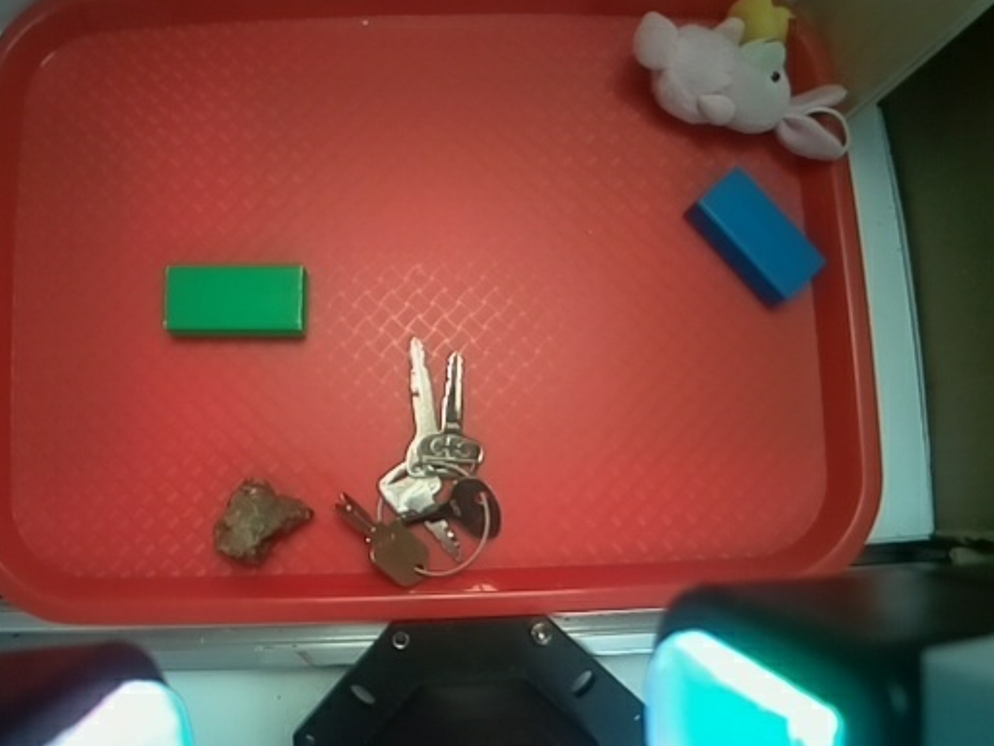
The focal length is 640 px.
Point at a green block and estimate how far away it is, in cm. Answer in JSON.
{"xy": [233, 301], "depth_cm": 27.5}
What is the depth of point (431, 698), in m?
0.26
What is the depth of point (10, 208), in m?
0.29
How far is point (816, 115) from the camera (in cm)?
27.8
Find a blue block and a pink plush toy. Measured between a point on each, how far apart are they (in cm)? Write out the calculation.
Blue block: pixel (758, 235), depth ≈ 28.3 cm
Pink plush toy: pixel (723, 68), depth ≈ 26.5 cm
Difference in the image plane ≈ 7.2 cm
Depth difference = 28.3 - 26.5 = 1.8 cm
Distance = √(difference in the image plane² + depth difference²) = √(7.2² + 1.8²) = 7.4 cm
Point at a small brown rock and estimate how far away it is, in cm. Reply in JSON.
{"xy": [260, 520], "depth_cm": 25.7}
